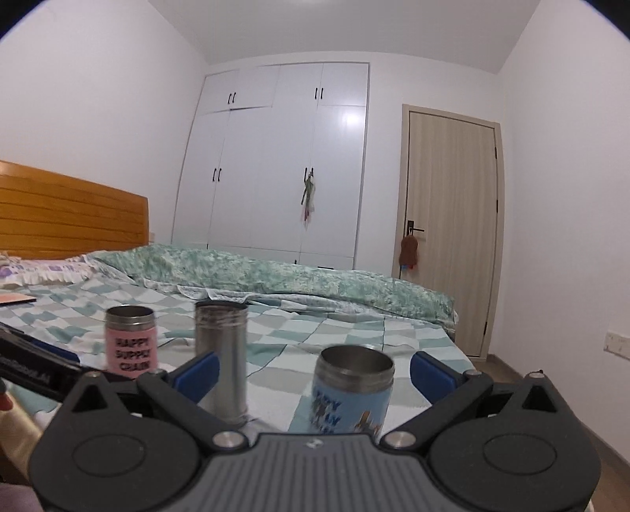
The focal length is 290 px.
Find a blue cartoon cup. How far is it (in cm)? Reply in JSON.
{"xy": [353, 379], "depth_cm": 24.9}
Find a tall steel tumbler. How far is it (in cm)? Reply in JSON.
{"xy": [219, 320], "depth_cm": 29.2}
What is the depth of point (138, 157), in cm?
191.6
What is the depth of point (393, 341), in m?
0.726
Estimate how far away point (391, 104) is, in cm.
214.8
